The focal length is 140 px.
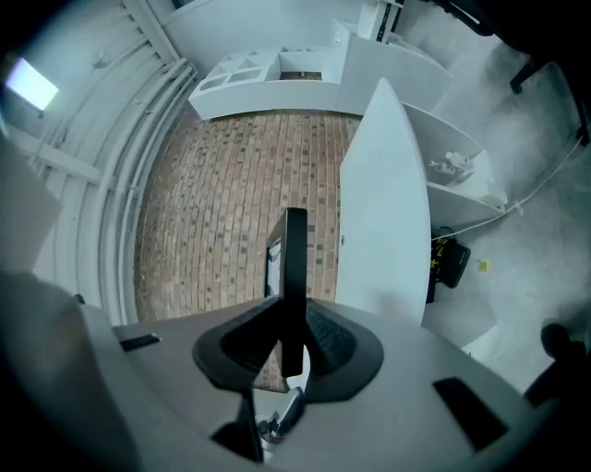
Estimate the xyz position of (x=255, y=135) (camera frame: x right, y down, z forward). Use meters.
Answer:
(-0.302, -0.762, 0.950)

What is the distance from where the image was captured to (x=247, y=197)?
34.84 inches

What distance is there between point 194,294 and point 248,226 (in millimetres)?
640

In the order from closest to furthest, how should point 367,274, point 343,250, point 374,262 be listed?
point 374,262
point 367,274
point 343,250

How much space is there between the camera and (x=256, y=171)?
907 mm

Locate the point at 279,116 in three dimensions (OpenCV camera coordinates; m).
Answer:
(-0.120, -0.958, 0.964)

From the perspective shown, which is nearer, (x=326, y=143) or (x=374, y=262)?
(x=374, y=262)

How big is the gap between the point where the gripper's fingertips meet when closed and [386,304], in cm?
32.7

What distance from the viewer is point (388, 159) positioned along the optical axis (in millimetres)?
316

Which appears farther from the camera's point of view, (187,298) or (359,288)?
(187,298)

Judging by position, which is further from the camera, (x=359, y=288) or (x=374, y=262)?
(x=359, y=288)

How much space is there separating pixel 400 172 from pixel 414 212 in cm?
10.9

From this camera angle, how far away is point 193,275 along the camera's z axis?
839 millimetres

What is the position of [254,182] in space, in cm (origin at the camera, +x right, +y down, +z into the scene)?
(-26.6, -33.7, 89.7)

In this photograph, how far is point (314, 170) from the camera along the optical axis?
885 millimetres

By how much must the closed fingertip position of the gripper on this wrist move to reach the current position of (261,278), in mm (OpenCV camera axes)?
(-188, 233, 709)

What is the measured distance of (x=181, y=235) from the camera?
88.1 cm

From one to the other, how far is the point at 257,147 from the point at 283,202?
488 mm

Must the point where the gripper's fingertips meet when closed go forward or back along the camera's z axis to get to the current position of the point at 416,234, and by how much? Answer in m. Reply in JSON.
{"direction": "forward", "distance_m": 0.117}

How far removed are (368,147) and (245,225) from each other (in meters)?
0.77

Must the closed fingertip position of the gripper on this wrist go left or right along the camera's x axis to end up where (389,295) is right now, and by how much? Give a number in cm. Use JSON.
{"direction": "right", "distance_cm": 24.0}

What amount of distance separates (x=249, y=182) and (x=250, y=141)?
36.9 centimetres

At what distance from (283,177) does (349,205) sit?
47.5 centimetres

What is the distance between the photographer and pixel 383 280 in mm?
320

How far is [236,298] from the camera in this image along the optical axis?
2.648 ft

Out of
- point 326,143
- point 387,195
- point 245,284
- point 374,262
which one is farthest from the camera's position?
point 326,143

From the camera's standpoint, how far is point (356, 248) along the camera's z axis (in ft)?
1.77
